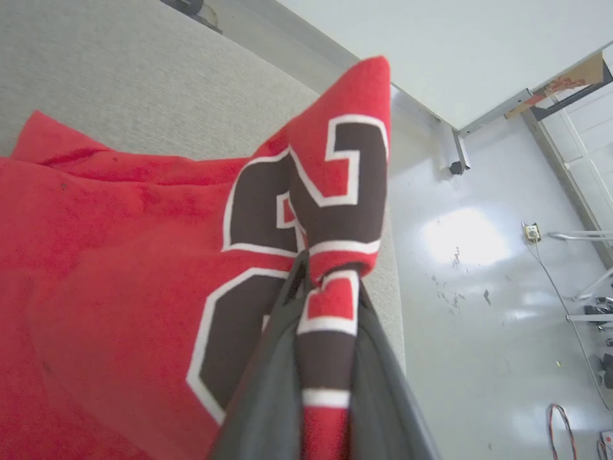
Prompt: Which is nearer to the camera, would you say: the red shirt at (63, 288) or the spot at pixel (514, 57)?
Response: red shirt at (63, 288)

